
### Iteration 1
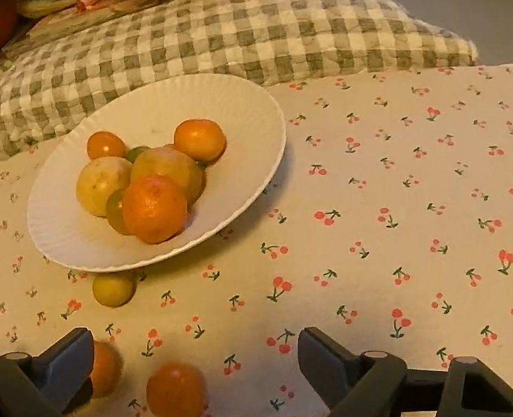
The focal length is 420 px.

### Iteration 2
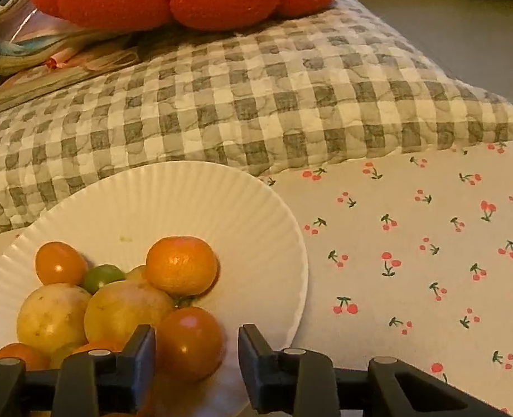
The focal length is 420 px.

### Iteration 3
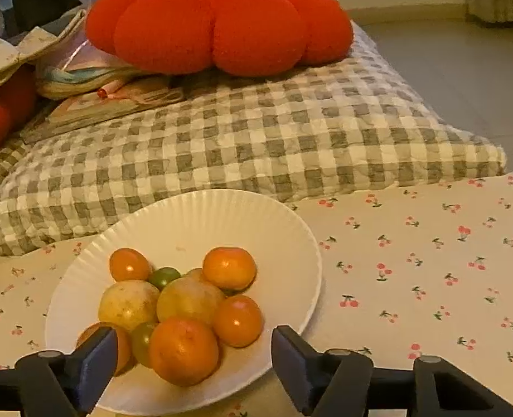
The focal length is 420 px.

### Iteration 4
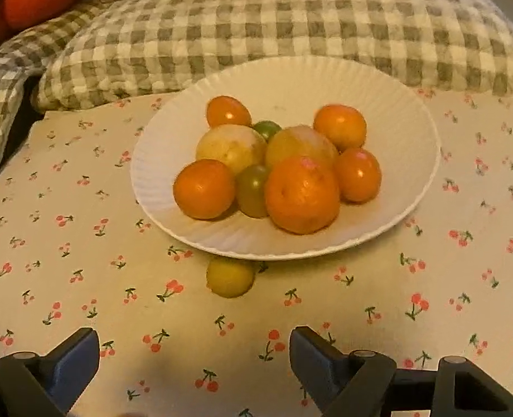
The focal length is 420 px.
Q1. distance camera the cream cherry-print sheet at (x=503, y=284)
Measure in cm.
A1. 22.9

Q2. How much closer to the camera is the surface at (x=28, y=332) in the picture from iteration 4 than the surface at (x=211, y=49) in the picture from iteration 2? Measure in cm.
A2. 12.7

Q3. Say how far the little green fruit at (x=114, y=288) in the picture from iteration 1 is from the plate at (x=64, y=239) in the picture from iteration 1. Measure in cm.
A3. 5.8

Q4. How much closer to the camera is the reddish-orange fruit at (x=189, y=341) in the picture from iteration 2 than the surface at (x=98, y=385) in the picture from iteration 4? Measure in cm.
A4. 5.1

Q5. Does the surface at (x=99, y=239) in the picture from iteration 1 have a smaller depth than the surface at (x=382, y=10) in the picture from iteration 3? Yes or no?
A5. yes

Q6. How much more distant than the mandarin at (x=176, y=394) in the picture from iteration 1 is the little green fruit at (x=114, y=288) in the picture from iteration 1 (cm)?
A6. 6.3

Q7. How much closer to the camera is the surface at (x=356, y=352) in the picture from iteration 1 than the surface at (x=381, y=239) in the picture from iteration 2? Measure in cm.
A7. 3.3

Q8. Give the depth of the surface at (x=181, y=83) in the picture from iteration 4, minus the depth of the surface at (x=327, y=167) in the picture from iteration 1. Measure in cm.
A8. 8.7

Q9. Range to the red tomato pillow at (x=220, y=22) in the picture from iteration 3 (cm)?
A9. 44.0

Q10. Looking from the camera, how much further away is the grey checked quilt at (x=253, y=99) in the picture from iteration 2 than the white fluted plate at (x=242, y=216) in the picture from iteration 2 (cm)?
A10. 7.3

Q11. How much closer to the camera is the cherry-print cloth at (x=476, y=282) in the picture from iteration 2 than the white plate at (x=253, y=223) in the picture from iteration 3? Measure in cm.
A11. 12.1

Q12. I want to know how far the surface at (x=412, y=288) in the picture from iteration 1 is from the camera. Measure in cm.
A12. 24.0

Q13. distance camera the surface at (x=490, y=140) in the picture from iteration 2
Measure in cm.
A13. 30.7

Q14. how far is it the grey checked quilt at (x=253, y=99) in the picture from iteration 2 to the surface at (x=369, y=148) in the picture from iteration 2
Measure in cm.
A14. 9.6

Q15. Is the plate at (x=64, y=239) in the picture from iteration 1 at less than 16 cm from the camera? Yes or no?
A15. no

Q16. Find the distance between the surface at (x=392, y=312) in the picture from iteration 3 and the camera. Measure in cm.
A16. 28.7

